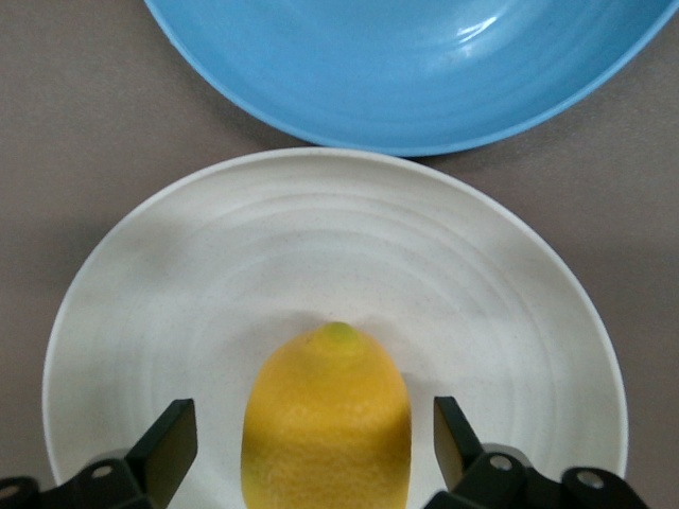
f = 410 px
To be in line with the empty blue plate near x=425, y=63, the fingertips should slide 42 mm to the right.
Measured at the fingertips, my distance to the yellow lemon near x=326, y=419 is 32 mm.
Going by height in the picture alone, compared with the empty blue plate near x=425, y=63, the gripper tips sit lower.
